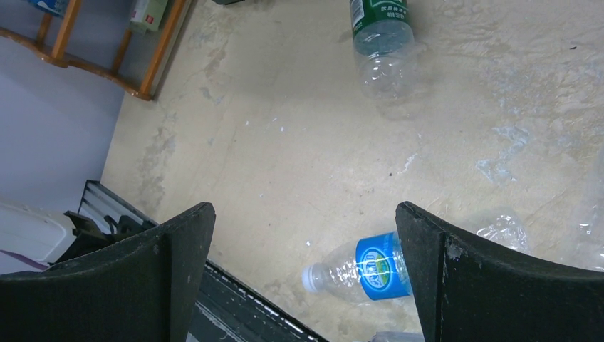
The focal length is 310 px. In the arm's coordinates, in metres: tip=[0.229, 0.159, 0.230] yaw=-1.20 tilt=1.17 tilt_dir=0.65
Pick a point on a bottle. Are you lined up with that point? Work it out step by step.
Bottle: pixel (361, 274)
Spot straight below the gripper: (418, 222)
Gap right in the picture ≈ -0.042 m
Gap up in the picture ≈ -0.050 m
Picture right, in the arm's axes = (cos(yaw), sin(yaw)) = (cos(-1.20), sin(-1.20)) = (0.362, -0.932)
Picture up, in the arm's axes = (-sin(yaw), cos(yaw)) = (0.932, 0.362)
Move = gap right × picture right + gap up × picture up = -0.042 × (0.362, -0.932) + (-0.050) × (0.932, 0.362) = (-0.062, 0.021) m
New position = tip + move = (0.229, 0.159) + (-0.062, 0.021) = (0.167, 0.180) m
Distance to move = √((-0.062)² + 0.021²) = 0.065 m
Lined up (within 0.02 m)? 0.065 ≥ 0.02, so no
